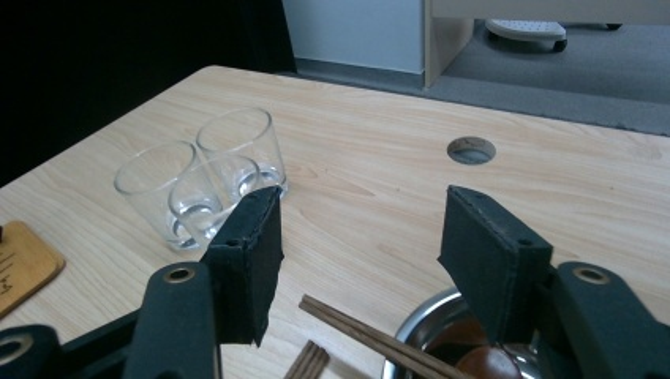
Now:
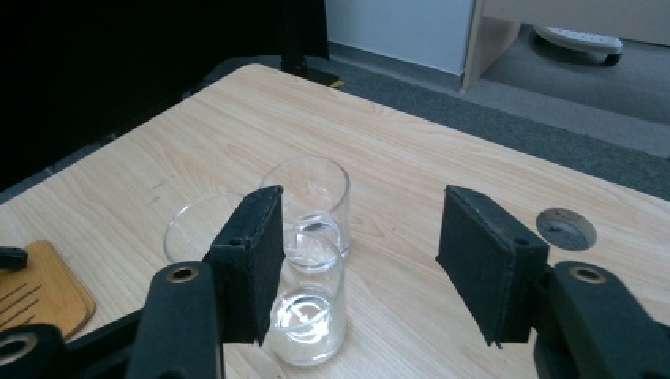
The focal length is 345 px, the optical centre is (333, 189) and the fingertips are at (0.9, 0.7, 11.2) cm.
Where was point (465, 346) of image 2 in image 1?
[381, 244]
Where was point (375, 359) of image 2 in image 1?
[305, 263]
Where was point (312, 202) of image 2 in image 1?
[250, 159]
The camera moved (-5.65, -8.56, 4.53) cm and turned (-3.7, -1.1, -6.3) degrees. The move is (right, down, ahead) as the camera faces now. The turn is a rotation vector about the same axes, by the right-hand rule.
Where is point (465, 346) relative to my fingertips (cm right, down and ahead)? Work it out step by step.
Same point in image 1: (381, 244)
Lens distortion: small
With the camera's turn undone = (381, 244) rotated by (3.7, 1.1, 6.3) degrees = (382, 227)
Parallax in y = 227 - 346 = -119 px
Pixels from centre = 227 - 189 = 38 px
Depth = (focal length * move down - pixels from centre * move ahead) / parallax = (345 * (-8.56) - 38 * 4.53) / (-119) = (-2953.2 - 172.14) / (-119) = -3125.34 / (-119) = 26.3 cm
Right of the camera ~ 10.1 cm
Down from the camera ~ 12.1 cm
From the fingertips = (right, down, depth) - fingertips = (10.1, 12.1, 26.3) - (0.9, 0.7, 11.2) = (9.2, 11.4, 15.1) cm
Between the fingers? no
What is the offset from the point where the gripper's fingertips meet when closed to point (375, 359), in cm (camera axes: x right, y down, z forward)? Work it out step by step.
Same point in image 1: (305, 263)
Lens distortion: small
With the camera's turn undone = (305, 263) rotated by (3.7, 1.1, 6.3) degrees = (305, 237)
Parallax in y = 237 - 359 = -122 px
Pixels from centre = 237 - 189 = 48 px
Depth = (focal length * move down - pixels from centre * move ahead) / parallax = (345 * (-8.56) - 48 * 4.53) / (-122) = (-2953.2 - 217.44) / (-122) = -3170.64 / (-122) = 26.0 cm
Right of the camera = (x - centre x) * depth / focal length = (375 - 333) * 26.0 / 345 = 3.2 cm
Down from the camera = (y - centre y) * depth / focal length = (359 - 189) * 26.0 / 345 = 12.8 cm
From the fingertips = (right, down, depth) - fingertips = (3.2, 12.8, 26.0) - (0.9, 0.7, 11.2) = (2.3, 12.1, 14.8) cm
Between the fingers? no
